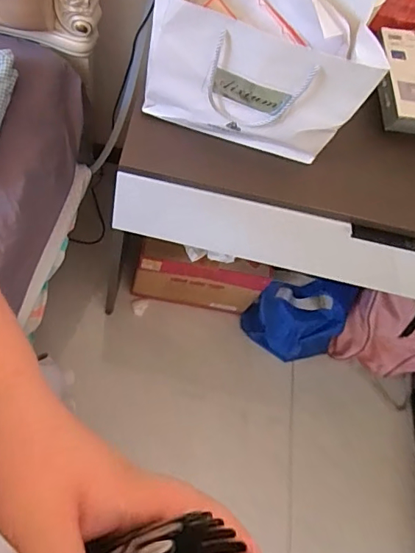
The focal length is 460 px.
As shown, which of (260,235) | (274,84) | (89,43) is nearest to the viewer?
(274,84)

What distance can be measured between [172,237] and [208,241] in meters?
0.059

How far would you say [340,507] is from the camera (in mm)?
1414

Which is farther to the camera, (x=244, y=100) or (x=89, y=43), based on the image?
(x=89, y=43)

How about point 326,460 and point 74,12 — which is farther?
point 326,460

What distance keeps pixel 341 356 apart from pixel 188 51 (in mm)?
1051

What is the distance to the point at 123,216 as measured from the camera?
0.732 metres

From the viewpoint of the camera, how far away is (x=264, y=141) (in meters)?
0.636

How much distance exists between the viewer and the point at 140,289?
4.178 ft

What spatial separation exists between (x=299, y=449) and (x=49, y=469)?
1.330 meters

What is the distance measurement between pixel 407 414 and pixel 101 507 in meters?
1.310

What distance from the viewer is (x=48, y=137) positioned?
875mm

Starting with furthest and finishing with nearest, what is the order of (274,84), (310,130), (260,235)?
1. (260,235)
2. (310,130)
3. (274,84)

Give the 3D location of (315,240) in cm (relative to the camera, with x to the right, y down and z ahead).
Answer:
(14.9, -6.4, 71.7)

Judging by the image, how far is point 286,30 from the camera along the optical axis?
58.1cm

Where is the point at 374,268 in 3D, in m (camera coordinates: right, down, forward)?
(0.239, -0.028, 0.767)

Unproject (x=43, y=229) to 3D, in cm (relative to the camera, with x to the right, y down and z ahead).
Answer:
(-32.2, -9.4, 87.4)

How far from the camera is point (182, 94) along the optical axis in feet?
1.919

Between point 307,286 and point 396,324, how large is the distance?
0.220 meters

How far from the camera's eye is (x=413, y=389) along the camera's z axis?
1396 mm

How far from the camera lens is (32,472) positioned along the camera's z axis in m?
0.219

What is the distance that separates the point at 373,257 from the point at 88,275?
2.966 ft

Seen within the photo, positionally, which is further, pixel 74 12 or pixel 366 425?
pixel 366 425
